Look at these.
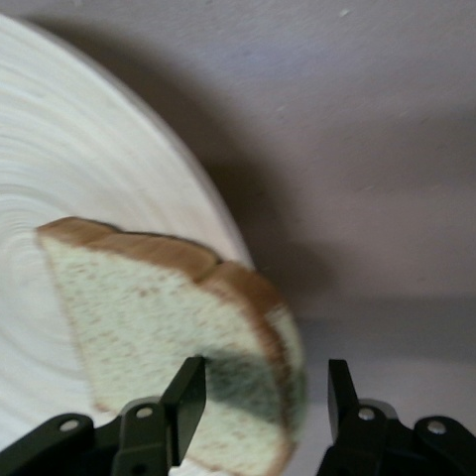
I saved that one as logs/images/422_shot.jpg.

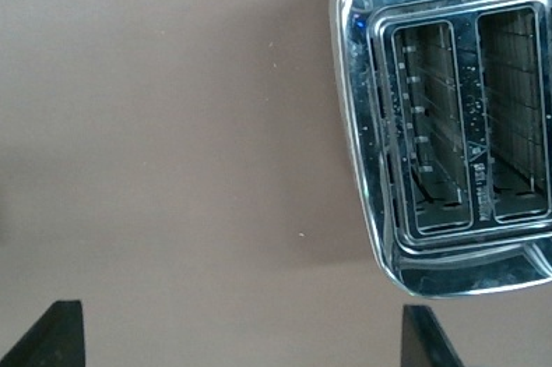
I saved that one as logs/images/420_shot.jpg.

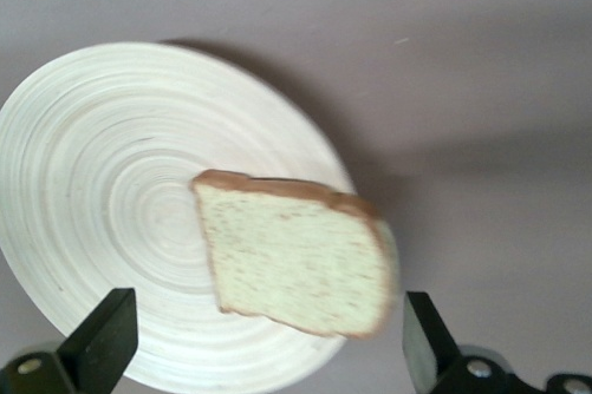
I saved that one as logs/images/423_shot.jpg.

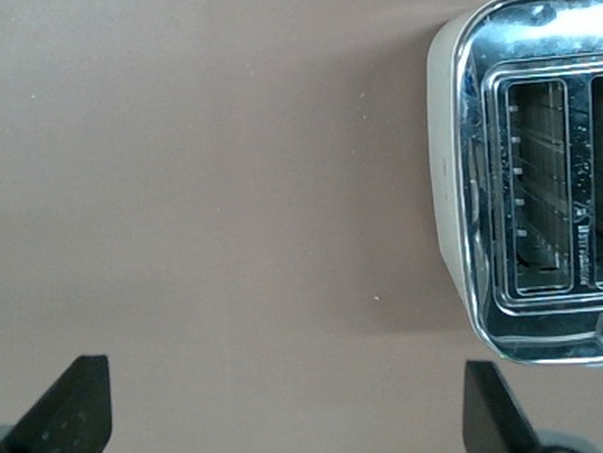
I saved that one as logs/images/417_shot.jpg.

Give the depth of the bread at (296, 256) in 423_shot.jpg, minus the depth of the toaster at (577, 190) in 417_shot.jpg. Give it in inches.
-3.7 inches
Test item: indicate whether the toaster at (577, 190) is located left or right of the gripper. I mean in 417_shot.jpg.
right
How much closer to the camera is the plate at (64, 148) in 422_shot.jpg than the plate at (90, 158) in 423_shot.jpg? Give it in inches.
7.0 inches
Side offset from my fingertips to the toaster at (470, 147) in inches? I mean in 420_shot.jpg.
5.3 inches to the right
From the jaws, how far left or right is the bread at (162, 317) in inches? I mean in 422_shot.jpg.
1.7 inches to the left
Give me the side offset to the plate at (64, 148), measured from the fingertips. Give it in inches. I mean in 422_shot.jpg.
3.7 inches to the left
